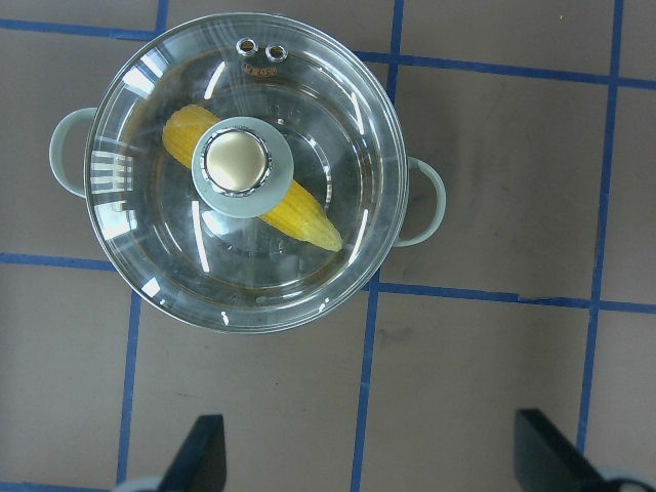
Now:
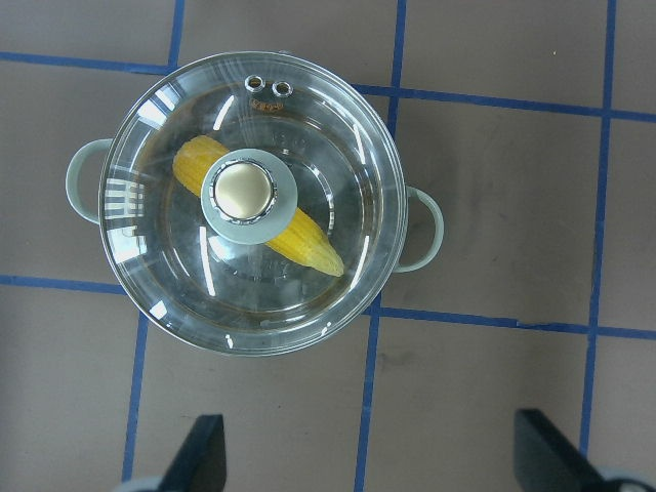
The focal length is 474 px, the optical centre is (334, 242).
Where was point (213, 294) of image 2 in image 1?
[207, 270]
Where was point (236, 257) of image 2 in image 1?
[230, 232]
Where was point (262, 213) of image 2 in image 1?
[257, 185]
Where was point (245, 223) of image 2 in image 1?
[239, 196]
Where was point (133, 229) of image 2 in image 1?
[122, 203]
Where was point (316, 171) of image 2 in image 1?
[312, 142]
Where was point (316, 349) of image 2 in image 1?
[314, 325]
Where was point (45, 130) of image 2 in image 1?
[28, 100]
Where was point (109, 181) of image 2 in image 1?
[94, 154]
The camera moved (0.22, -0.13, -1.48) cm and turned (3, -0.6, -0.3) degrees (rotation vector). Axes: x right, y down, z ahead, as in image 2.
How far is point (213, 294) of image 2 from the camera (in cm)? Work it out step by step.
Same point in image 1: (207, 270)
Lens distortion: small
Without the rotation = (207, 270) rotated by (-3, 0.6, 0.3) degrees = (212, 294)
Parallax in x = 212 - 213 = -1 px, too small to triangulate
Depth by eye ≈ 44.2 cm
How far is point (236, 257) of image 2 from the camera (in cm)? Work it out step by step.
Same point in image 1: (230, 232)
Lens distortion: small
Without the rotation = (230, 232) rotated by (-3, 0.6, 0.3) degrees = (235, 256)
Parallax in x = 235 - 236 = -1 px, too small to triangulate
Depth by eye ≈ 45.6 cm
